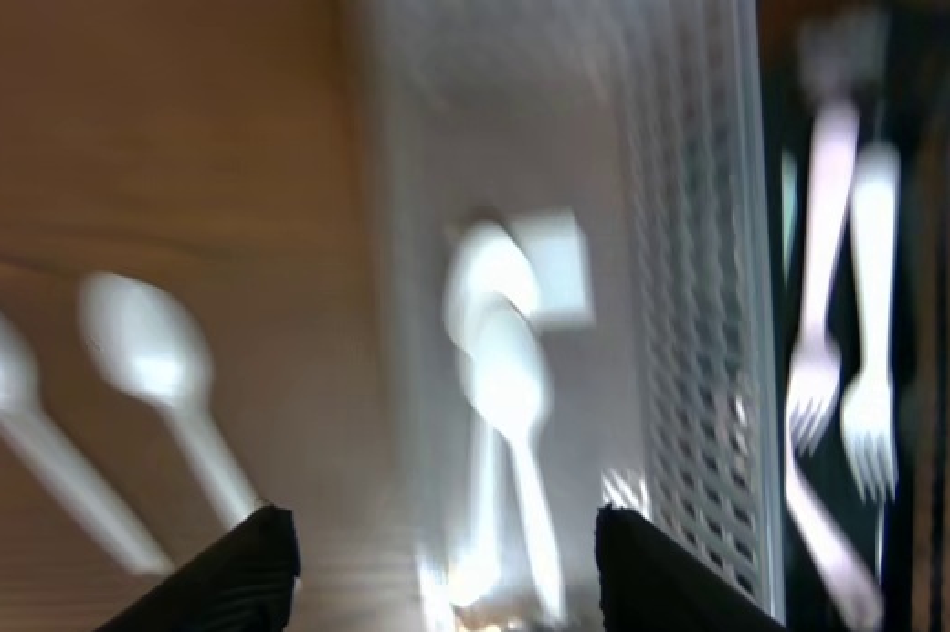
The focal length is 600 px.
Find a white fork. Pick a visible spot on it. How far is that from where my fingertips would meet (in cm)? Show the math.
Where the fingertips would meet: pixel (432, 539), depth ≈ 9.5 cm
White fork: pixel (813, 373), depth ≈ 28.9 cm
Forward = object depth − fingertip depth = 28.9 − 9.5 = 19.4 cm
Right of the fingertips ≈ 18.5 cm
Down from the fingertips ≈ -1.2 cm
Distance = √(forward² + right² + down²) = √(19.4² + 18.5² + (-1.2)²) = 26.8 cm
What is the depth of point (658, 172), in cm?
26.0
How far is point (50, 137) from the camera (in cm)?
26.7
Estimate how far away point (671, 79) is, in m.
0.240
